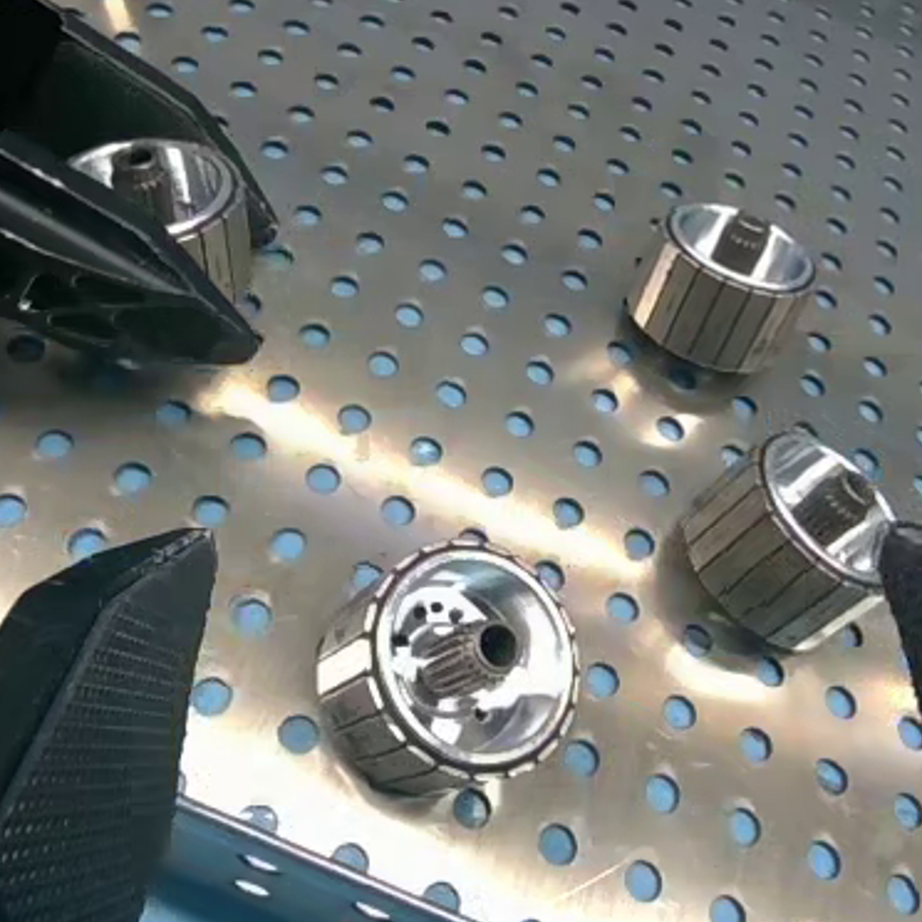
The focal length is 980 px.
Confirm or deny: the loose roller seen at (449, 667) is wider than 0.062 m. Write 1 for yes and 0 for no. -> 0
